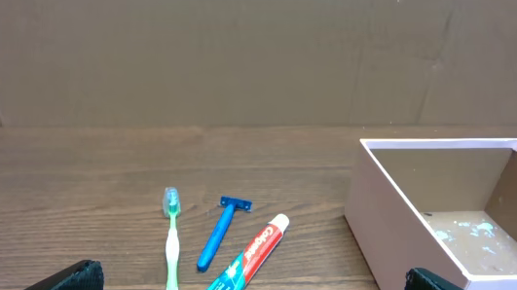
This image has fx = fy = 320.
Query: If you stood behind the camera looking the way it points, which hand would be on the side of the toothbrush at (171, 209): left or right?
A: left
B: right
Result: A
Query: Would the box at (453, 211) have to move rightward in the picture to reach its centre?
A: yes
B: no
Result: B
